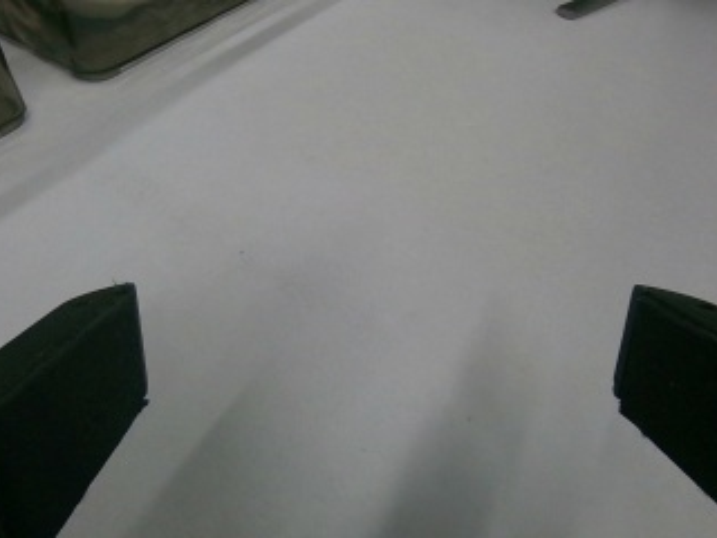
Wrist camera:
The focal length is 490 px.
Relative to the camera, point (x=659, y=36) is deeper than point (x=567, y=225) by 12 centimeters.
Relative to the camera, point (x=254, y=122) sits at a depth of 19 centimeters.
The range from the camera to point (x=339, y=509) is 11 centimeters.
As far as I can tell, point (x=213, y=86) is 20 centimeters from the camera.
The distance between the camera and point (x=7, y=137) comes out to 16 centimeters.
Point (x=48, y=146) sits 16 centimeters from the camera.
